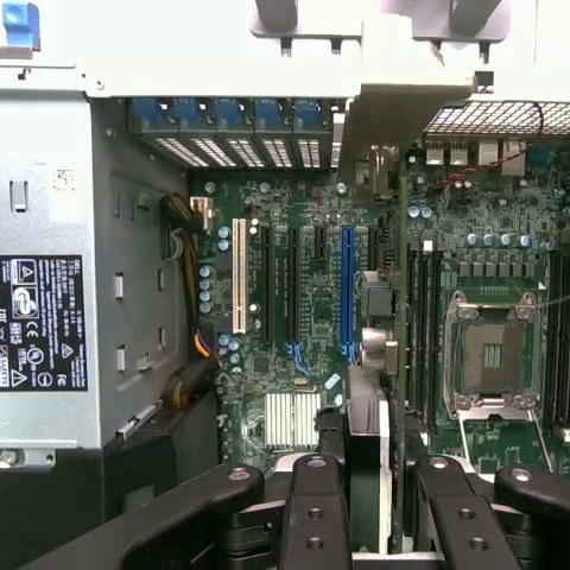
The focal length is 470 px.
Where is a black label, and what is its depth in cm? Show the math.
Pixel: (29, 296)
Edges: (27, 255), (32, 389)
Apparent size = sqrt((32 - 27)^2 + (389 - 255)^2) = 134 px
Real size: about 6.3 cm
Depth = focal length * real size / apparent size = 470 * 6.3 / 134 = 22.1 cm
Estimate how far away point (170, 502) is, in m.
0.090
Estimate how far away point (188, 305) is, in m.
0.355
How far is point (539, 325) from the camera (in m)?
0.372
